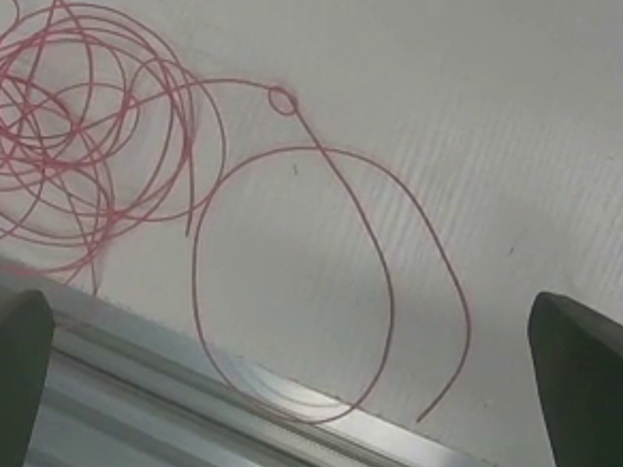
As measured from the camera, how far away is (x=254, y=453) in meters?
0.371

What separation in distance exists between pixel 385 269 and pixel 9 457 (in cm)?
24.4

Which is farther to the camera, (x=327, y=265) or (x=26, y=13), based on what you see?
(x=26, y=13)

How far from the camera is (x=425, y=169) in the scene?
356 millimetres

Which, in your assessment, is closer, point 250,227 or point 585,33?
point 585,33

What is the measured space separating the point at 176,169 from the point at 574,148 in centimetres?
17.5

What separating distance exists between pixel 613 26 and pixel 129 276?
0.237 metres

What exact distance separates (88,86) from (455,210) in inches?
7.14

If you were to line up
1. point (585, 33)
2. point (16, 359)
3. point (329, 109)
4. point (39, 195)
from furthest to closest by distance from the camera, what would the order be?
point (39, 195) > point (329, 109) > point (585, 33) > point (16, 359)

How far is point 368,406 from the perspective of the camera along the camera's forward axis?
361 mm

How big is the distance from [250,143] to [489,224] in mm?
111

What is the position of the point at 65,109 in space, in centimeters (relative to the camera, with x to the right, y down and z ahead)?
(-11.8, -5.9, 39.4)

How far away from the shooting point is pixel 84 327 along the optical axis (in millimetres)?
391

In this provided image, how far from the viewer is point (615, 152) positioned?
33.9cm

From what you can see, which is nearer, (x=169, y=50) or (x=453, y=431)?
(x=453, y=431)

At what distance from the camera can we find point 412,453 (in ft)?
1.170

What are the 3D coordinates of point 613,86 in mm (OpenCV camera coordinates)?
(122, -60, 338)

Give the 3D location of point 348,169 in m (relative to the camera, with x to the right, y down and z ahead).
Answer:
(0.016, -0.028, 0.363)

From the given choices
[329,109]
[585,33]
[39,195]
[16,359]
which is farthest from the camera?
[39,195]

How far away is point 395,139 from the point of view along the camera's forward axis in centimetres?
35.9

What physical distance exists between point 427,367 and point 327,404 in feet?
0.153

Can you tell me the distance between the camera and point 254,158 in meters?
0.373

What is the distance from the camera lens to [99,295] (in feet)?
1.277
